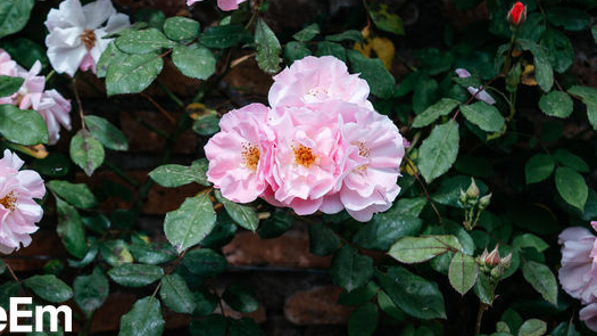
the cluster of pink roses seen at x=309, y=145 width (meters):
0.19
